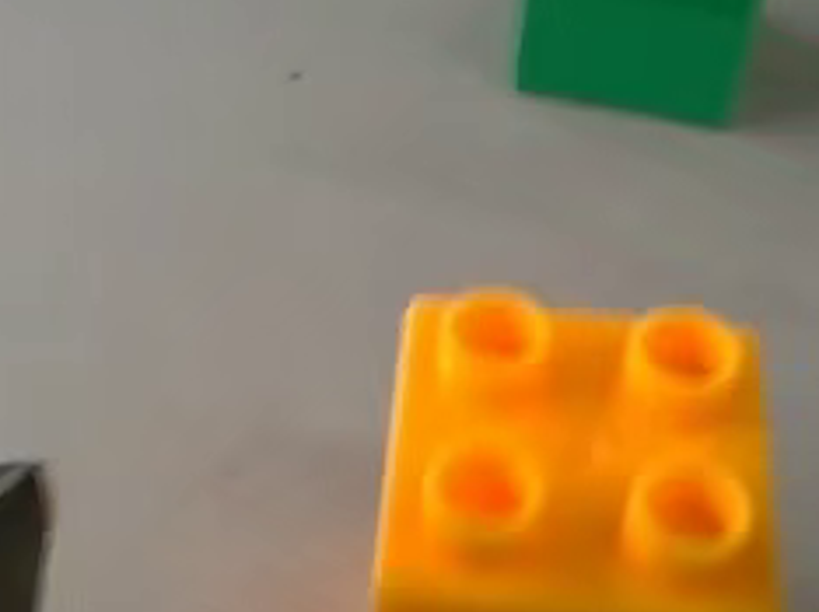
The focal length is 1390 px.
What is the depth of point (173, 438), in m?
0.155
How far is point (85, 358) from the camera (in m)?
0.163
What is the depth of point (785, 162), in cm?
18.6
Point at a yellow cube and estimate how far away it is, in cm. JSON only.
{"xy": [575, 550], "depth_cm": 10.7}
